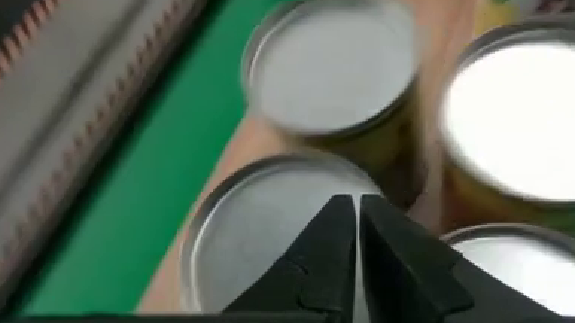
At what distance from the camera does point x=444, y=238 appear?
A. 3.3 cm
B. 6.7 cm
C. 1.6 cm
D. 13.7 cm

D

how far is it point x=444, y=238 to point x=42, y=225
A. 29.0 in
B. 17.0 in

B

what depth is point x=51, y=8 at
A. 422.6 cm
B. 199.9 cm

B

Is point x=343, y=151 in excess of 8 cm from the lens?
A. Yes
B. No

A

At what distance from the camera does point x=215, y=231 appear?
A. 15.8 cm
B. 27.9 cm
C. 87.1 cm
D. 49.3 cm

A

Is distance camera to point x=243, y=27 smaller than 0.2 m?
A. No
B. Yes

A

